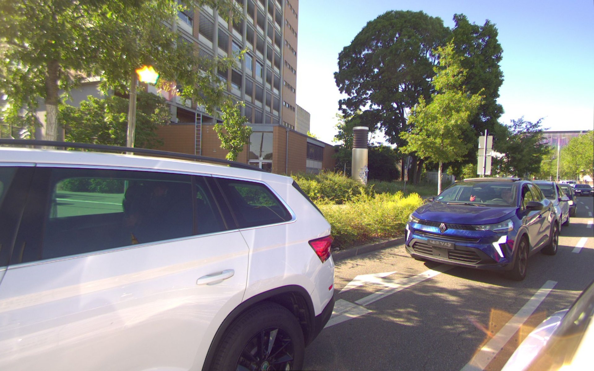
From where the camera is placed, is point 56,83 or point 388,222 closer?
point 56,83

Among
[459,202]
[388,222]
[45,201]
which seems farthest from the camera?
[388,222]

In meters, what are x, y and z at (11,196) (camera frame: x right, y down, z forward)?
(-1.24, 0.06, 1.35)

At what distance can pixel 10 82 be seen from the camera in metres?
3.88

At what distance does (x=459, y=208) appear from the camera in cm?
519

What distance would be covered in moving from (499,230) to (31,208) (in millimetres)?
5281

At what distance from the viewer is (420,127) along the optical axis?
1192cm

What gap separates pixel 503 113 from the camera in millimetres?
28795

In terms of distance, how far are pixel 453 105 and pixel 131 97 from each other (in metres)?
10.6

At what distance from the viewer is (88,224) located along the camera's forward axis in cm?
258

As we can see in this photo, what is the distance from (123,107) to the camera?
67.1 feet

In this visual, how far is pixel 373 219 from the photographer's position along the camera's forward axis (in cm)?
781

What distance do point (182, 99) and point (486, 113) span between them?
31902 millimetres

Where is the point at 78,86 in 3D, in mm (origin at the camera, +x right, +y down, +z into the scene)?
(-2935, -1263, 4207)

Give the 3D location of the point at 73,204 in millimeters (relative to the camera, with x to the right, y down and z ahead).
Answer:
(-962, 94, 1345)

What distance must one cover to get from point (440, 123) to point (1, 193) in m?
11.3

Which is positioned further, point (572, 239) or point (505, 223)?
point (572, 239)

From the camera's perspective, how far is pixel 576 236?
854cm

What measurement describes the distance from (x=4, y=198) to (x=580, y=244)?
34.3 ft

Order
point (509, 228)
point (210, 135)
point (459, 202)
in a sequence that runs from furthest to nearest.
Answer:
point (210, 135) → point (459, 202) → point (509, 228)

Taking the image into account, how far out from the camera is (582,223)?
11.3 metres

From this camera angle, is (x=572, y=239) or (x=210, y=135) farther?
(x=210, y=135)

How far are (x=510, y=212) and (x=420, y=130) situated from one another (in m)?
6.91
